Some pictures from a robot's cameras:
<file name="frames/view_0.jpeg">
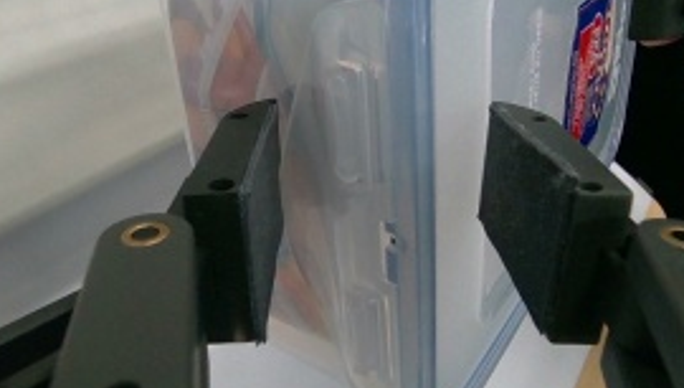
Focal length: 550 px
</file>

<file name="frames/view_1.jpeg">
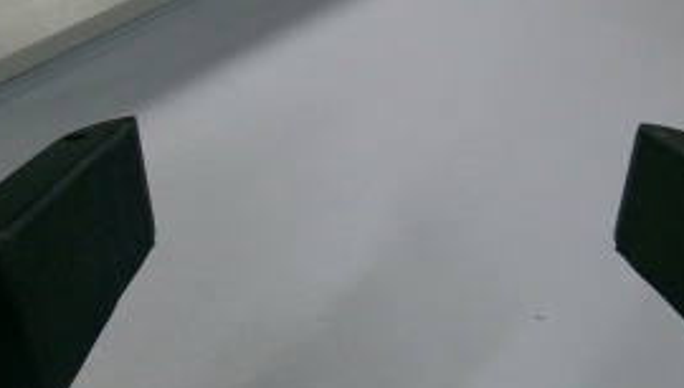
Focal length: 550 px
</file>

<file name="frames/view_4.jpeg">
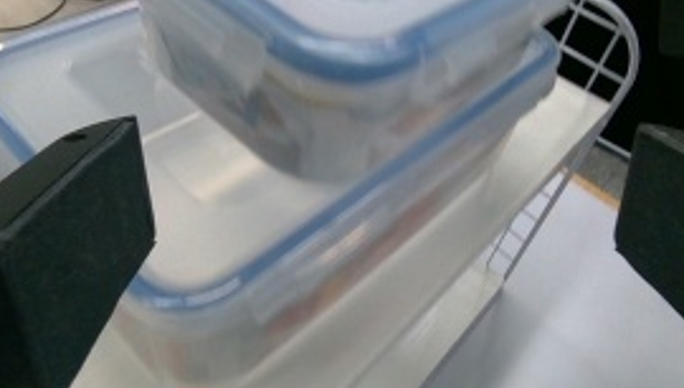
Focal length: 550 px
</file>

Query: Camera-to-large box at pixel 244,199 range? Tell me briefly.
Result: The depth is 5.6 inches.
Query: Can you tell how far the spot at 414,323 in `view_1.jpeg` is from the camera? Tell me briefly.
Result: Close to 6.5 inches.
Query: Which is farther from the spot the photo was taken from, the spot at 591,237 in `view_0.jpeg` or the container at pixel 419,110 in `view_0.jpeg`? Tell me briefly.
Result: That would be the container at pixel 419,110 in `view_0.jpeg`.
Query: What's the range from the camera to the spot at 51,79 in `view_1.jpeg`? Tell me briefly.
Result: Depth: 8.3 inches.
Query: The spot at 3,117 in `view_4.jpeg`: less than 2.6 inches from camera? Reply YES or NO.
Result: NO
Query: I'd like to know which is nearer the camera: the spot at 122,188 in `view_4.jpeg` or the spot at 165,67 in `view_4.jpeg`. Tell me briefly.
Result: The nearer one is the spot at 122,188 in `view_4.jpeg`.
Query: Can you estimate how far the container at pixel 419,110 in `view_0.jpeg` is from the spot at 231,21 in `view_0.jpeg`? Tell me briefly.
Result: I get 2.2 inches.
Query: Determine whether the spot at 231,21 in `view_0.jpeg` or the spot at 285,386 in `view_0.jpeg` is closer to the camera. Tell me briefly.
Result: The spot at 231,21 in `view_0.jpeg` is closest.
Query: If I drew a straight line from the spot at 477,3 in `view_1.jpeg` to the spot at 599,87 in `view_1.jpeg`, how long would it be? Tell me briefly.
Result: Around 2.7 inches.
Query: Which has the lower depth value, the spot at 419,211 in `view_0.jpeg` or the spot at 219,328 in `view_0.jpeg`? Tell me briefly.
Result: The spot at 219,328 in `view_0.jpeg` sits closer.
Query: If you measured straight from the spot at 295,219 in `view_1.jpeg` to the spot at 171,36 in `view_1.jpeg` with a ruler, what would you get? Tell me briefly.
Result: 4.1 inches or so.
